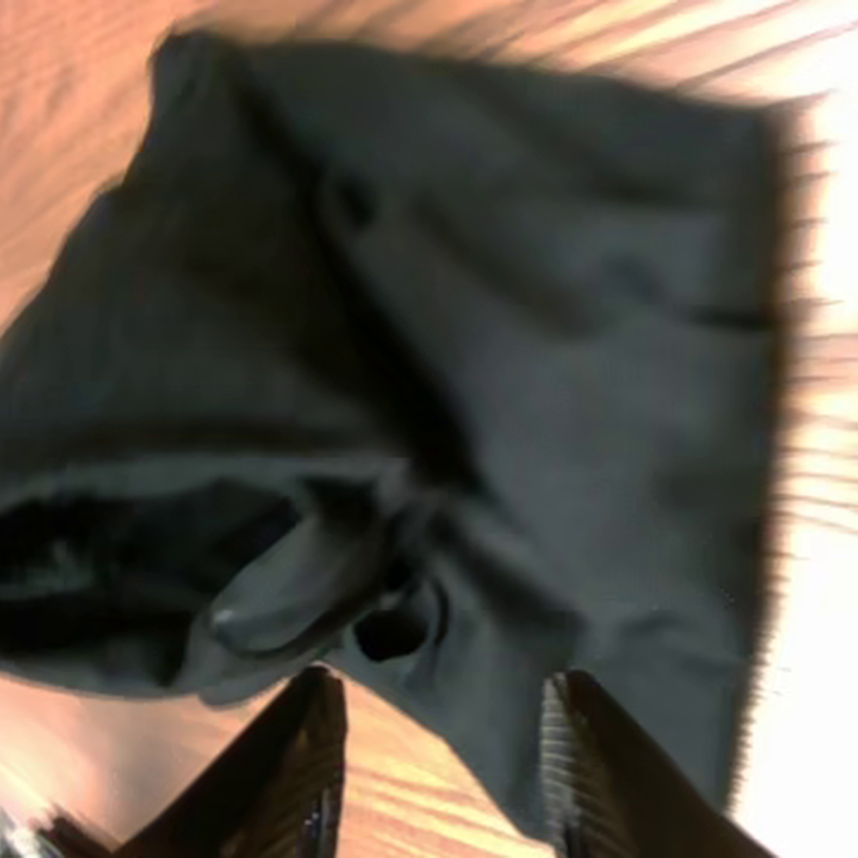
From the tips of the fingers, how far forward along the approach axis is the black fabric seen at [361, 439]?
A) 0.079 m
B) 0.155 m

A

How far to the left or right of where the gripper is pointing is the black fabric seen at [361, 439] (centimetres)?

left: 1.8 cm

